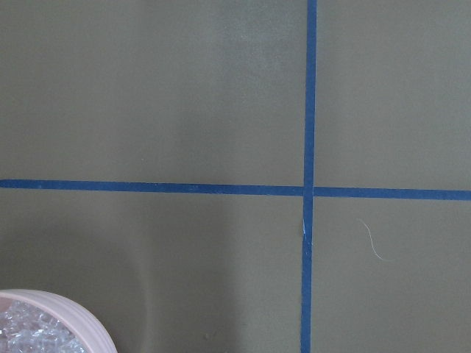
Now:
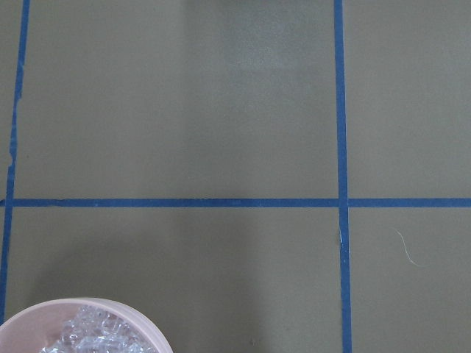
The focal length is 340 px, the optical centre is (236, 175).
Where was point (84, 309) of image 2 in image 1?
[19, 301]
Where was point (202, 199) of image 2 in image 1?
[156, 183]
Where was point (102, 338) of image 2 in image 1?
[40, 332]
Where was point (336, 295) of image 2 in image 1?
[296, 289]
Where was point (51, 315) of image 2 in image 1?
out of view
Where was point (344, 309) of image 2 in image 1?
[304, 305]
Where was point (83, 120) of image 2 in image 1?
[27, 92]
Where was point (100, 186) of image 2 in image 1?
[44, 166]
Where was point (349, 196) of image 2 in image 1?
[314, 184]
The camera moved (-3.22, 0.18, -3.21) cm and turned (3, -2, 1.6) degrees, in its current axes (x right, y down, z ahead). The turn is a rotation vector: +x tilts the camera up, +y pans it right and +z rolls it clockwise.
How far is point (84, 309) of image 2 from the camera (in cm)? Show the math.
Same point in image 1: (19, 301)
Lens distortion: small
Without the rotation = (19, 301) rotated by (-3, 2, -1.6) degrees = (35, 325)
Shift in x = 35 - 84 = -49 px
Pixels from centre = 35 - 236 = -201 px
Depth = (focal length * move right - pixels from centre * move ahead) / shift = (340 * (-3.22) - (-201) * (-3.21)) / (-49) = (-1094.8 - 645.21) / (-49) = -1740.01 / (-49) = 35.5 cm
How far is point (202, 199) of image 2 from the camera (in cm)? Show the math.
Same point in image 1: (156, 183)
Lens distortion: small
Without the rotation = (156, 183) rotated by (-3, 2, -1.6) degrees = (169, 203)
Shift in x = 169 - 202 = -33 px
Pixels from centre = 169 - 236 = -67 px
Depth = (focal length * move right - pixels from centre * move ahead) / shift = (340 * (-3.22) - (-67) * (-3.21)) / (-33) = (-1094.8 - 215.07) / (-33) = -1309.87 / (-33) = 39.7 cm
